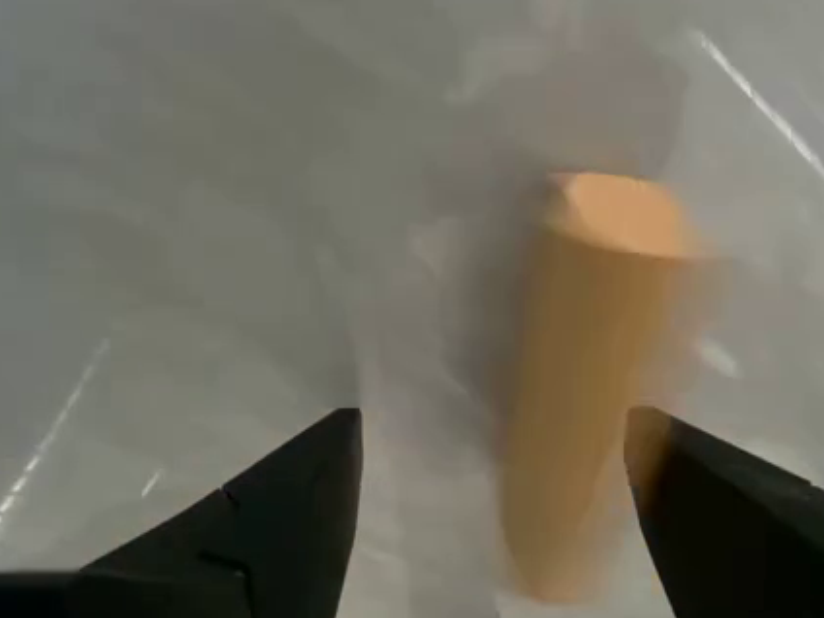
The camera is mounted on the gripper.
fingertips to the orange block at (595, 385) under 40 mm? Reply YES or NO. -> YES
